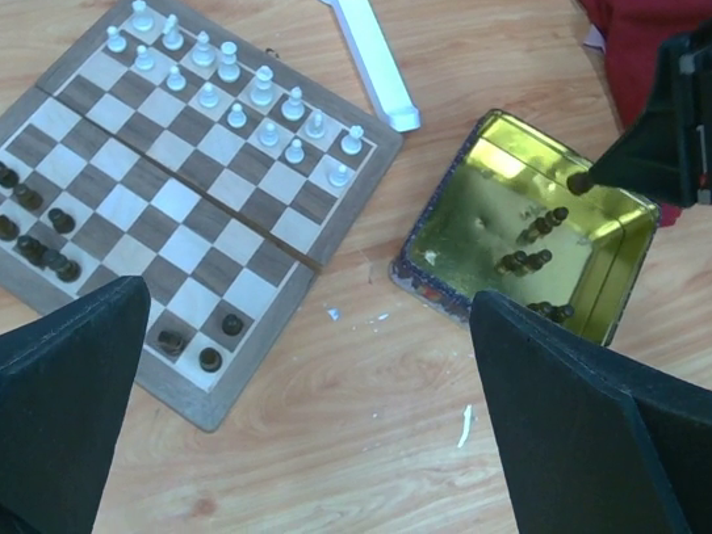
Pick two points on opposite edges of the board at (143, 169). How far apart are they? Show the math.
Real span ≈ 28.8 cm
Edges: (29, 87), (309, 288)
Apparent span = √((309 - 29)² + (288 - 87)²) = 345 px
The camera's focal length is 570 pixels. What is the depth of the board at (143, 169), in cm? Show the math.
Distance = focal length · real span / apparent span = 570 · 28.8 / 345 = 47.6 cm
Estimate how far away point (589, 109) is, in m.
0.567
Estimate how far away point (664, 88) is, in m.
0.320
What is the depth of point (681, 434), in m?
0.064
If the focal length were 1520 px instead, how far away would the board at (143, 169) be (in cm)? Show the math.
Distance = focal length · real span / apparent span = 1520 · 28.8 / 345 = 126.9 cm
